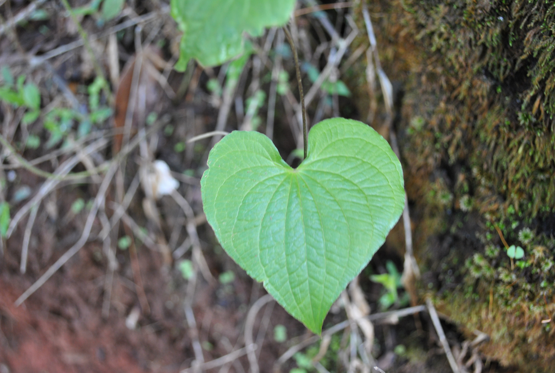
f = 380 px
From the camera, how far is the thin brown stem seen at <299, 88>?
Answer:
Approximately 0.160 m.
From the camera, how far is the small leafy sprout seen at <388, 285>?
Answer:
Approximately 0.216 m.
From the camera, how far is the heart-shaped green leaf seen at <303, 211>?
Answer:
Approximately 0.139 m.
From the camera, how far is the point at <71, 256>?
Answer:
Approximately 0.298 m.
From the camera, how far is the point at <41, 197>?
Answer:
Approximately 0.291 m.
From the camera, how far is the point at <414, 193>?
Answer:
Approximately 0.206 m.
